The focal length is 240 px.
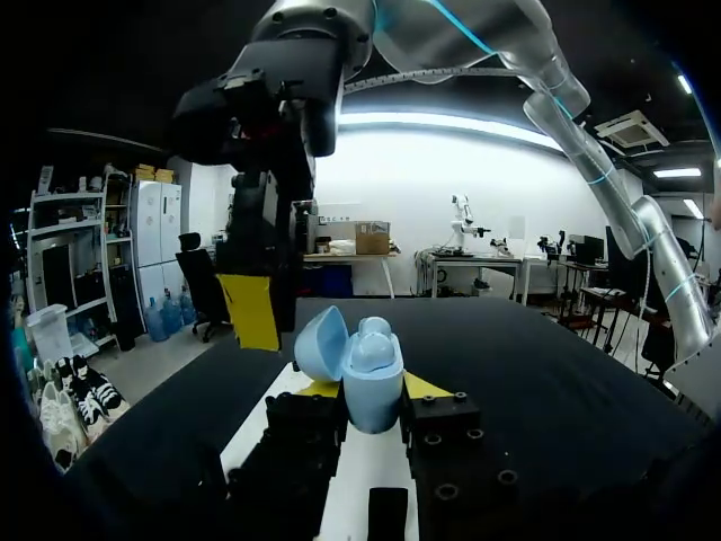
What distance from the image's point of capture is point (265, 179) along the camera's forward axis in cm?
8.7

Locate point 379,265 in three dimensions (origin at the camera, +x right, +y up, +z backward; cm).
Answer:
(2.6, 23.7, -304.0)

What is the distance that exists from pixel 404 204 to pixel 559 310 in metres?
2.632

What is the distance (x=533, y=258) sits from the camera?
2.371 metres

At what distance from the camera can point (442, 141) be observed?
269.4cm

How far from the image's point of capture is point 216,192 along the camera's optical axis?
3018mm

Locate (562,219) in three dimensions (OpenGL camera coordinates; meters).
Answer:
(2.746, 0.958, -2.631)

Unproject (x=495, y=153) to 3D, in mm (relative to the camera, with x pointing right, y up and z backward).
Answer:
(1624, 1790, -2625)

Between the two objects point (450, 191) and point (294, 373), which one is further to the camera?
point (450, 191)

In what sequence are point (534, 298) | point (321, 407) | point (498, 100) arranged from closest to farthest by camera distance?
point (321, 407), point (498, 100), point (534, 298)

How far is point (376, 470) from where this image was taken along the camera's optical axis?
0.454 feet

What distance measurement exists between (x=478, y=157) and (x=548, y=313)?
2310 millimetres

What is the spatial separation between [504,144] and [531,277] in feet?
6.338

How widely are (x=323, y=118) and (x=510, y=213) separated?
3299mm

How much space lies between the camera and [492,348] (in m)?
0.350

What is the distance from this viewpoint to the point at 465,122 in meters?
2.293

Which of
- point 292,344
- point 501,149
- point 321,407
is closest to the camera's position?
point 321,407

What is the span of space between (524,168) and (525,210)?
2.078 ft

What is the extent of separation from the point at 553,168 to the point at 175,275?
566.3 centimetres

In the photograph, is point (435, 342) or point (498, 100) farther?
point (498, 100)

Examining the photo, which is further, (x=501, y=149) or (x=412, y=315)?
(x=501, y=149)

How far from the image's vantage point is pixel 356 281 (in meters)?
3.106

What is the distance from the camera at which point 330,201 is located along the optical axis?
115.91 inches
